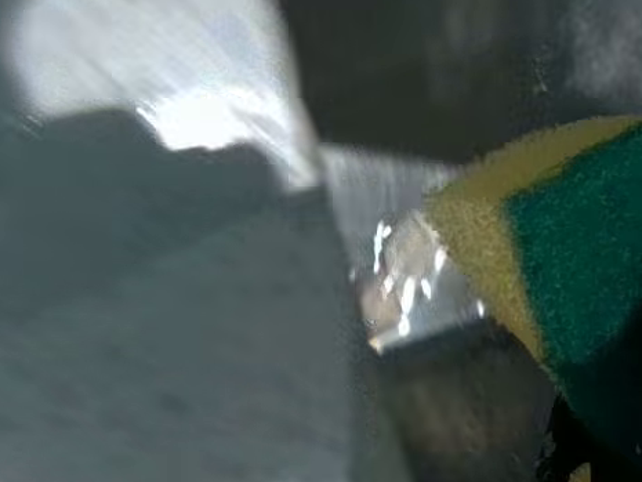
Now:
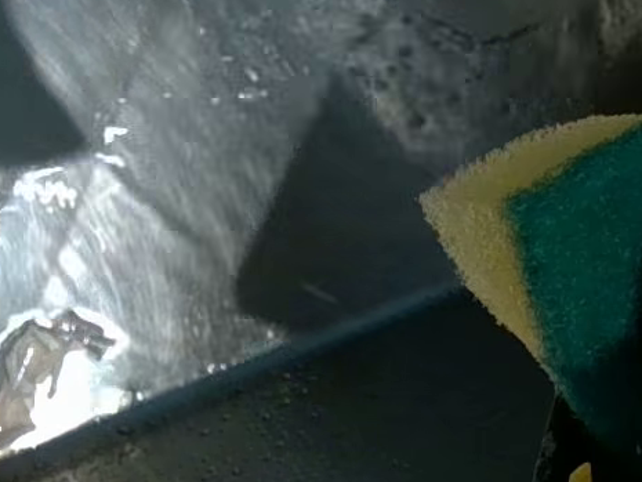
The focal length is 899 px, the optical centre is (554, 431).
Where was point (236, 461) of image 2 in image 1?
hidden
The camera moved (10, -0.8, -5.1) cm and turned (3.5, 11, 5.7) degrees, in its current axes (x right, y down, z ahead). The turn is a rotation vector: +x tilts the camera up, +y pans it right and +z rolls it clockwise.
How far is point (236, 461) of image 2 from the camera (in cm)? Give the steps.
Same point in image 1: hidden, so can't triangulate
Estimated depth ≈ 39.3 cm
